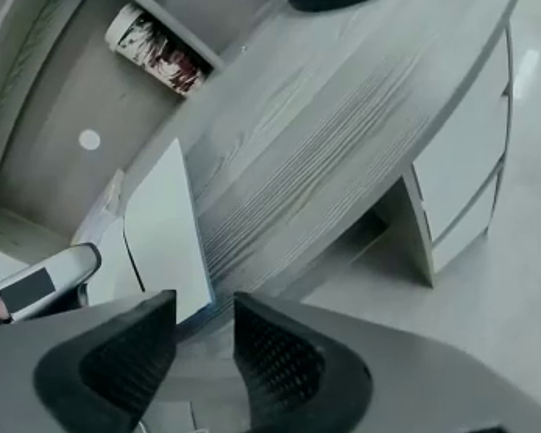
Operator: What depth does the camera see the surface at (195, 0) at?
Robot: From the viewpoint of this photo, the surface at (195, 0) is 12.6 inches away.
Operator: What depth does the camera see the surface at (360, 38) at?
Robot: From the viewpoint of this photo, the surface at (360, 38) is 6.2 inches away.
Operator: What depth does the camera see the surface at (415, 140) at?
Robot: From the viewpoint of this photo, the surface at (415, 140) is 4.2 inches away.
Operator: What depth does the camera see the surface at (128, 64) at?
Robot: From the viewpoint of this photo, the surface at (128, 64) is 13.5 inches away.
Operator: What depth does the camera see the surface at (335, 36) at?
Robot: From the viewpoint of this photo, the surface at (335, 36) is 7.0 inches away.
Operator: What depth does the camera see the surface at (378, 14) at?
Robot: From the viewpoint of this photo, the surface at (378, 14) is 6.0 inches away.
